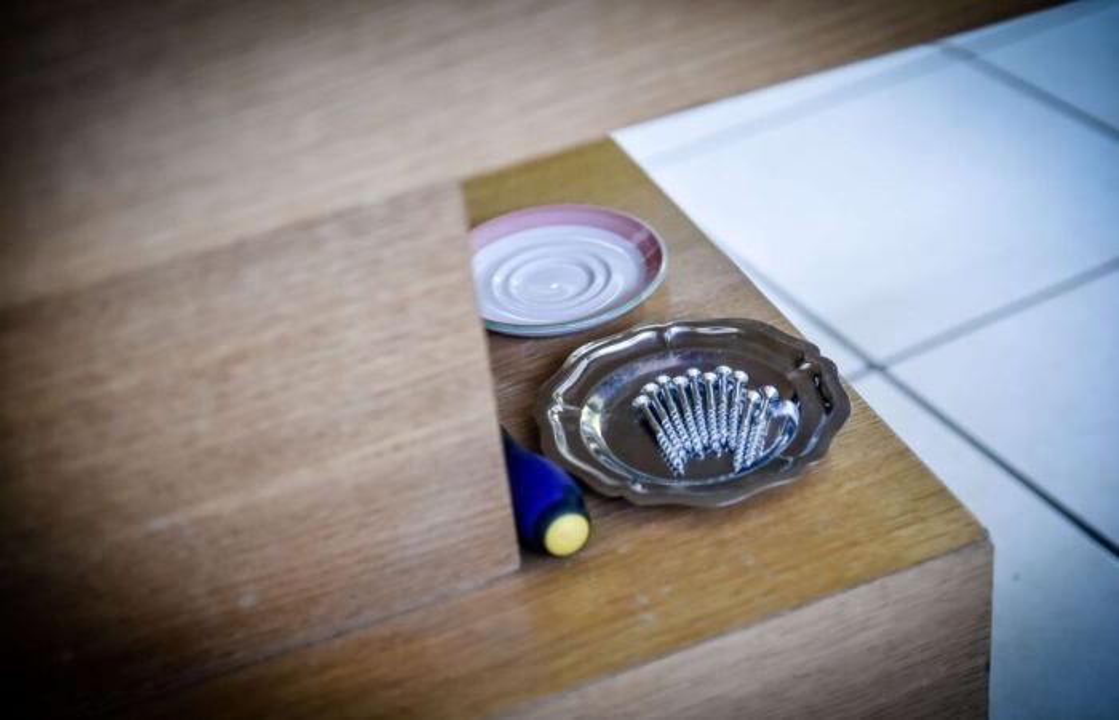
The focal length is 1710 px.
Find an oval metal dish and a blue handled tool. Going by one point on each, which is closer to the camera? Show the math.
Oval metal dish: pixel (673, 348), depth: about 93.0 cm
Blue handled tool: pixel (545, 503), depth: about 79.5 cm
Comparison: 79.5 < 93.0
Answer: blue handled tool
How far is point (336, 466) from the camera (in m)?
0.733
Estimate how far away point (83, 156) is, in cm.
62.3
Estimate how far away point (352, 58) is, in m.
0.629
